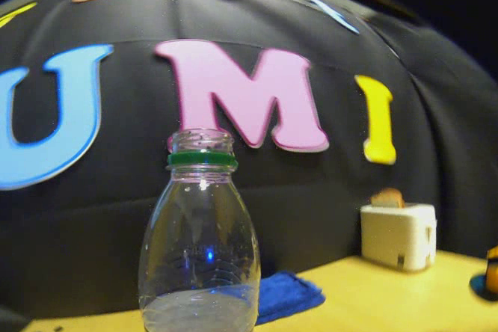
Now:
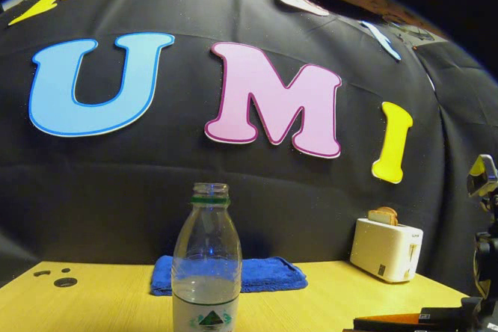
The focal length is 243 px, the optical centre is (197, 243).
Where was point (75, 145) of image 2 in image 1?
[27, 194]
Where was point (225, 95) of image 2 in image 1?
[184, 101]
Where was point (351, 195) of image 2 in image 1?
[348, 186]
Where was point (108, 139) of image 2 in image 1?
[62, 180]
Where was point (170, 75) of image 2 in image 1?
[115, 91]
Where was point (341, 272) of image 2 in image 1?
[356, 272]
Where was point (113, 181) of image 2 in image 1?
[80, 225]
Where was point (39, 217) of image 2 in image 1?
[15, 278]
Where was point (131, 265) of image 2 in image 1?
[124, 313]
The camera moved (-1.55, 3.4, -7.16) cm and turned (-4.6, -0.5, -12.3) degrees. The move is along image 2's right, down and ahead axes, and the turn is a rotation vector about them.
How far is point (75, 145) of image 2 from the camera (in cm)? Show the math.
Match in image 1: (27, 194)
Lens distortion: too large to triangulate
Depth by eye ≈ 40.1 cm
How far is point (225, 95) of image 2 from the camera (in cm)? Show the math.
Match in image 1: (184, 101)
Lens distortion: too large to triangulate
Depth by eye ≈ 39.1 cm
